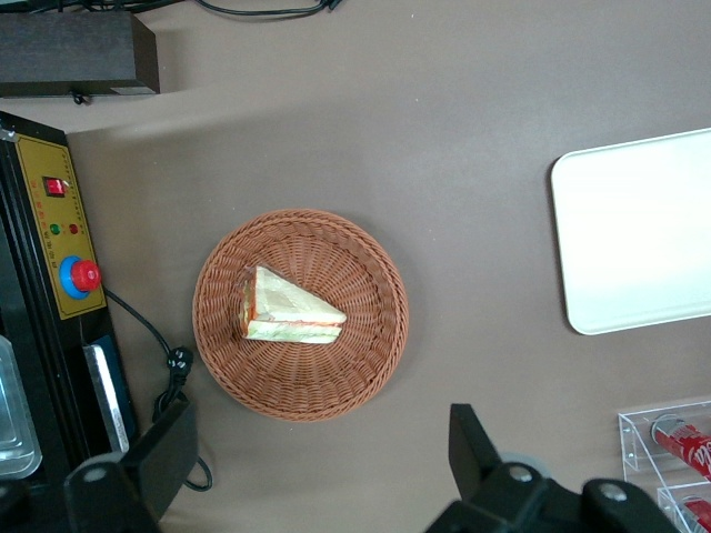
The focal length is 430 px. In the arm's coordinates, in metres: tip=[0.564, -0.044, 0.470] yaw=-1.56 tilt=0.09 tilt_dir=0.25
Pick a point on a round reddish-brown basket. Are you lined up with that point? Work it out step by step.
Round reddish-brown basket: at (367, 279)
Spot straight below the gripper: (355, 284)
Offset right in the image ≈ 0.016 m
Offset up in the image ≈ 0.007 m
Image right, in the arm's axes = (cos(yaw), sin(yaw)) = (cos(-1.56), sin(-1.56)) = (0.011, -1.000)
Image up, in the arm's axes = (-sin(yaw), cos(yaw)) = (1.000, 0.011)
Move = offset right × image right + offset up × image up = 0.016 × (0.011, -1.000) + 0.007 × (1.000, 0.011) = (0.007, -0.016) m
Target = tip + move = (0.564, -0.044) + (0.007, -0.016) = (0.571, -0.060) m
Distance to move = √(0.007² + (-0.016)²) = 0.017 m
Lined up (within 0.02 m)? 0.017 < 0.02, so yes
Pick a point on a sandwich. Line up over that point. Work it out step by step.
Sandwich: at (287, 310)
Spot straight below the gripper: (355, 284)
Offset right in the image ≈ -0.083 m
Offset up in the image ≈ -0.022 m
Image right, in the arm's axes = (cos(yaw), sin(yaw)) = (cos(-1.56), sin(-1.56)) = (0.011, -1.000)
Image up, in the arm's axes = (-sin(yaw), cos(yaw)) = (1.000, 0.011)
Move = offset right × image right + offset up × image up = -0.083 × (0.011, -1.000) + (-0.022) × (1.000, 0.011) = (-0.023, 0.083) m
Target = tip + move = (0.564, -0.044) + (-0.023, 0.083) = (0.541, 0.039) m
Distance to move = √((-0.023)² + 0.083²) = 0.086 m
Lined up before moving (within 0.02 m)? 0.086 ≥ 0.02, so no
